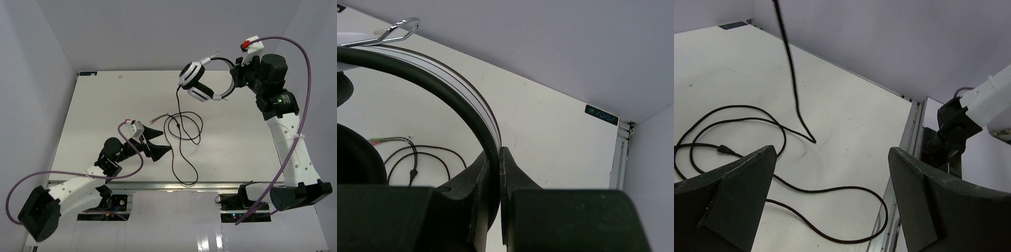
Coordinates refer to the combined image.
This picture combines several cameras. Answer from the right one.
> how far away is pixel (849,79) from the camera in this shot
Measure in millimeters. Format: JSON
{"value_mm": 677}
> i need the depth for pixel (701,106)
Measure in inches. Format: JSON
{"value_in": 16.8}
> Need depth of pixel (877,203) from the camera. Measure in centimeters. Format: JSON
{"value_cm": 38.0}
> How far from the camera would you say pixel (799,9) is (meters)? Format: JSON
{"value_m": 0.732}
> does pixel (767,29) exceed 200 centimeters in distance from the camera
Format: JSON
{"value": false}
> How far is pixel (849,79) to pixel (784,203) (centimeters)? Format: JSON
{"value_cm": 46.1}
